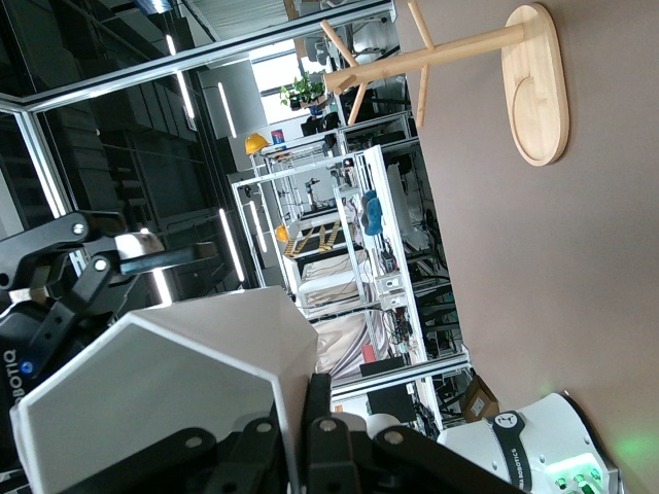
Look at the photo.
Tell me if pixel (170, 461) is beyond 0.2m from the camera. No
